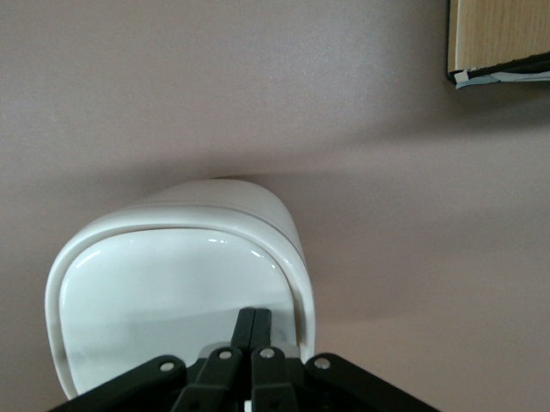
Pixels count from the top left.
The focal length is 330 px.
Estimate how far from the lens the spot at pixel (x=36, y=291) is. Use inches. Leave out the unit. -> 12.0
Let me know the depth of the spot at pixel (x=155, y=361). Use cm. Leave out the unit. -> 10.3
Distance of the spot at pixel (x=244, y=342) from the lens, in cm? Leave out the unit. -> 12.0
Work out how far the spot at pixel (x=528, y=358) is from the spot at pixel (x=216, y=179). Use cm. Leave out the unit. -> 33.7
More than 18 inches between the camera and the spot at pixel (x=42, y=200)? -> No
